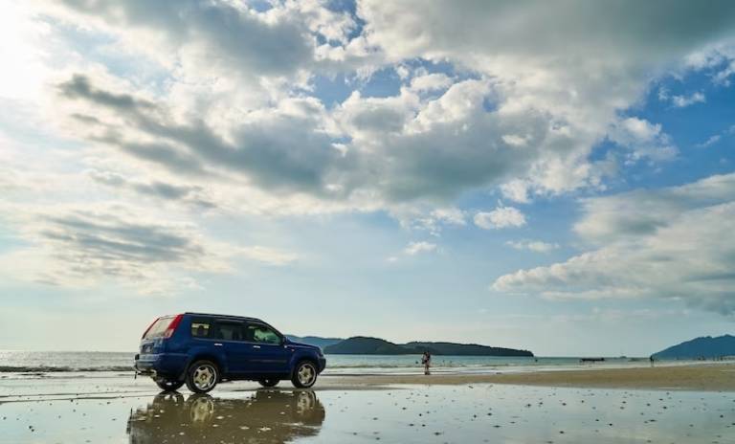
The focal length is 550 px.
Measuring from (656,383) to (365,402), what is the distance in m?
14.1

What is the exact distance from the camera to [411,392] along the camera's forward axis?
16.3m

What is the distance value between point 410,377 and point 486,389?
910 centimetres

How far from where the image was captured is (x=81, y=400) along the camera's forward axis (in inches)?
527

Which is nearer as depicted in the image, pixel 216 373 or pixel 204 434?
pixel 204 434

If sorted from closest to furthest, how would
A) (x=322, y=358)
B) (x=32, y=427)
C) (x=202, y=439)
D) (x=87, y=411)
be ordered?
(x=202, y=439) → (x=32, y=427) → (x=87, y=411) → (x=322, y=358)

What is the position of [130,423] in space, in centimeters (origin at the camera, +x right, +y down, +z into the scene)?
(-401, 341, 925)

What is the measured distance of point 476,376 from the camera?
27.6 m

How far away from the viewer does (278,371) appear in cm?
1695

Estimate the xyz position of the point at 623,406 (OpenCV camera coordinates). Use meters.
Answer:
(5.88, 4.23, 12.57)

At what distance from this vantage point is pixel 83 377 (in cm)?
2508

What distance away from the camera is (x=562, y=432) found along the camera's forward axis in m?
8.55

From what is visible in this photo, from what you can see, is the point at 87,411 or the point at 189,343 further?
the point at 189,343

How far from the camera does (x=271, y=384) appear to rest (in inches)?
706

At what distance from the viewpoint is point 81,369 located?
32.6 metres

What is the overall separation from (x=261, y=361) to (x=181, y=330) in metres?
2.68

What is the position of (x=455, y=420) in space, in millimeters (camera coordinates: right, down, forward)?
(1573, 3566, 9820)

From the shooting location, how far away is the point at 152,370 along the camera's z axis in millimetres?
14984

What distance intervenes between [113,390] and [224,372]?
12.6 ft

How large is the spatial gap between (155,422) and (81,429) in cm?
112

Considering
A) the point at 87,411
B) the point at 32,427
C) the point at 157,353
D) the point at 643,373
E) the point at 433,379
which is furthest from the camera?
the point at 643,373

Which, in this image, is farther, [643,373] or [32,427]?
[643,373]

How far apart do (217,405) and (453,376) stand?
18.2 metres
